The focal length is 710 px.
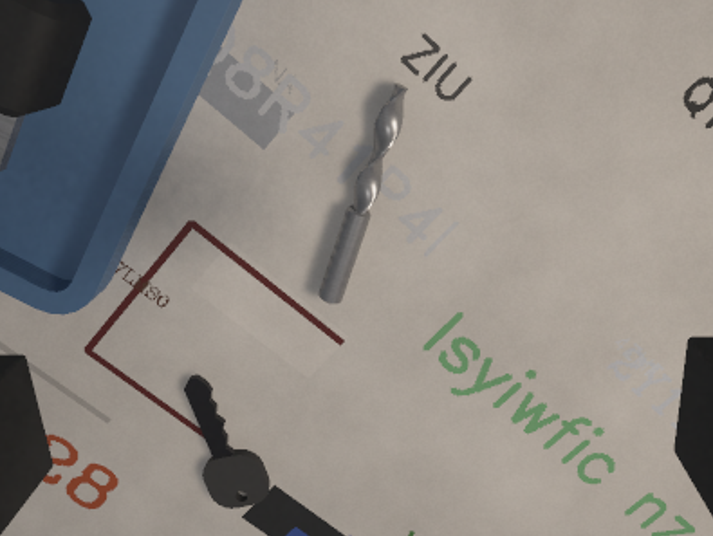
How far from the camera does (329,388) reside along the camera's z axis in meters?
0.226

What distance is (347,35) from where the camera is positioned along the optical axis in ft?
0.616

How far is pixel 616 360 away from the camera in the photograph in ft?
0.701

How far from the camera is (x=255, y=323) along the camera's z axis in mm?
220

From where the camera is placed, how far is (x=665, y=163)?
191mm

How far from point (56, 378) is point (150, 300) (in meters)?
0.043

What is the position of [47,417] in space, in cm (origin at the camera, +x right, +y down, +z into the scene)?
(-10.0, 4.9, 24.0)

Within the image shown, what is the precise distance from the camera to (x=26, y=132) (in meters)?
0.202

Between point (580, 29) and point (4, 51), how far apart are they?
141 millimetres

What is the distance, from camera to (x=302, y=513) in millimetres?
245

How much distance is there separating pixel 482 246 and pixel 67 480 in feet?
0.529

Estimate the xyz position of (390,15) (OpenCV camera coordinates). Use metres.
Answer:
(0.009, -0.066, 0.185)

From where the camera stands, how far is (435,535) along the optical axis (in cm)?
24.3
